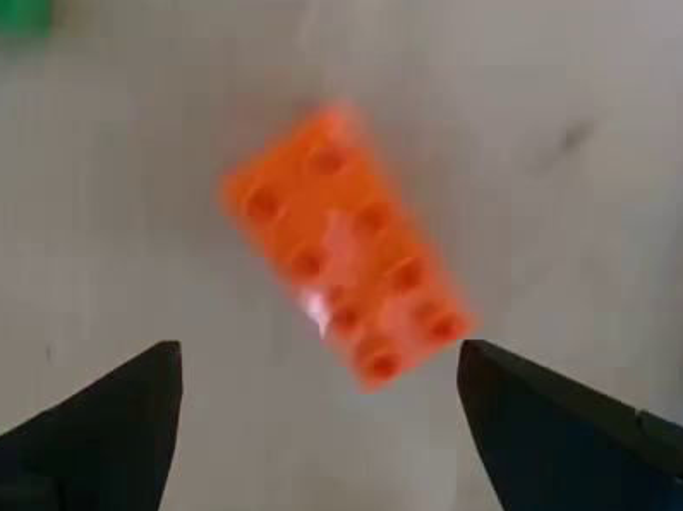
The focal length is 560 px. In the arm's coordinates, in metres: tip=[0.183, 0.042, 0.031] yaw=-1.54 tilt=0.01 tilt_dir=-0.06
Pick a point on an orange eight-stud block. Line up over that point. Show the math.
Orange eight-stud block: pixel (349, 249)
Where the gripper would land: (315, 326)
Offset right in the image ≈ 0.007 m
Offset up in the image ≈ 0.018 m
Image right, in the arm's axes = (cos(yaw), sin(yaw)) = (cos(-1.54), sin(-1.54)) = (0.031, -1.000)
Image up, in the arm's axes = (-sin(yaw), cos(yaw)) = (1.000, 0.031)
Move = offset right * image right + offset up * image up = 0.007 * (0.031, -1.000) + 0.018 * (1.000, 0.031) = (0.018, -0.006) m
Goal = tip + move = (0.183, 0.042) + (0.018, -0.006) = (0.201, 0.036) m
Distance to move = sqrt(0.018^2 + (-0.006)^2) = 0.019 m
Lined up to begin with (within 0.02 m)? 0.019 < 0.02, so yes
